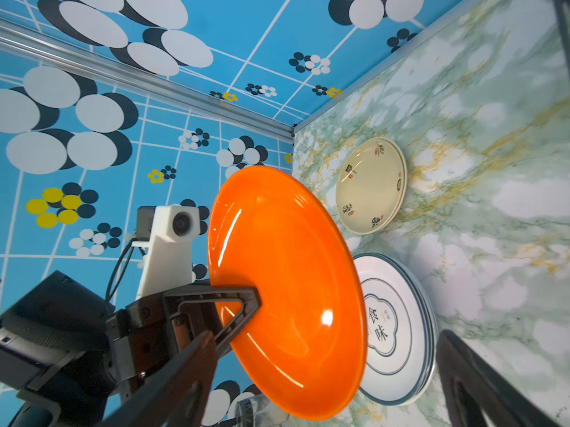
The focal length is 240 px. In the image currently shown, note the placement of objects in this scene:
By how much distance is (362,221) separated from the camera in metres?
0.389

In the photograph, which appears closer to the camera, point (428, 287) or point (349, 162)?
point (428, 287)

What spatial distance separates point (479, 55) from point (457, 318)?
0.300m

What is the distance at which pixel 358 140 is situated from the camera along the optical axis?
435mm

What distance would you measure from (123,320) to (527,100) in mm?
415

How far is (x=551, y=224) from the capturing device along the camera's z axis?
0.188 m

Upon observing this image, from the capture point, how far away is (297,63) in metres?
0.488

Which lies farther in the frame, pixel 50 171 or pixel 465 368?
pixel 50 171

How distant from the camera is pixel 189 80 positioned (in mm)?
590

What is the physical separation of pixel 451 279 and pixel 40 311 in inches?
15.41

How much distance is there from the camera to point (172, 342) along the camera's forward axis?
0.201 m

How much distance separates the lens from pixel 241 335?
20.6 centimetres

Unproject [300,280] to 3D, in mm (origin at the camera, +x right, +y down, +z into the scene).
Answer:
(12, 41, 157)

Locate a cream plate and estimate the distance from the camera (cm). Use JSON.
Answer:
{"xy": [368, 184], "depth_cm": 38.7}

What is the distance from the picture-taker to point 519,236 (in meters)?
0.209

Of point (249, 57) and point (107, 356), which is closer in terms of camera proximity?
point (107, 356)

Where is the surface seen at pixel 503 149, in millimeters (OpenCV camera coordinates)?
(239, -65, 228)

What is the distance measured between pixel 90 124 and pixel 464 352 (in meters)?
0.705
